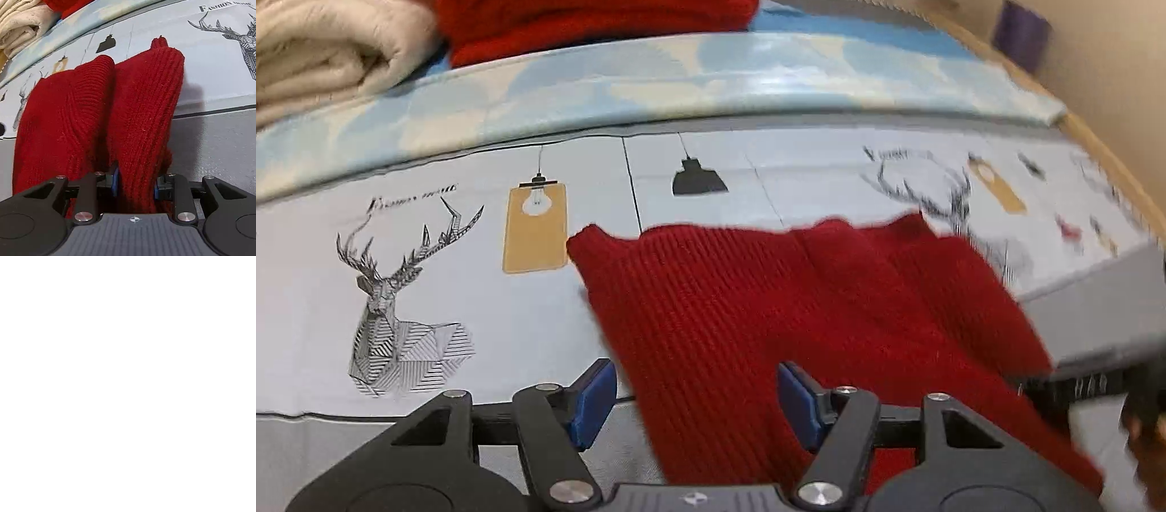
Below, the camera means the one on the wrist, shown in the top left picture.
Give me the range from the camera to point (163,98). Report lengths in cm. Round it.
Depth: 14 cm.

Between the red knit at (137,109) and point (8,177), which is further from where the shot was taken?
That would be point (8,177).

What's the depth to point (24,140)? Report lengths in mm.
Close to 222 mm.

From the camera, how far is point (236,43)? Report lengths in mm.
211 mm or so.

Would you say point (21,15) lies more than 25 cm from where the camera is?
Yep.

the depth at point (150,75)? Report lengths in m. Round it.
I'd say 0.15 m.

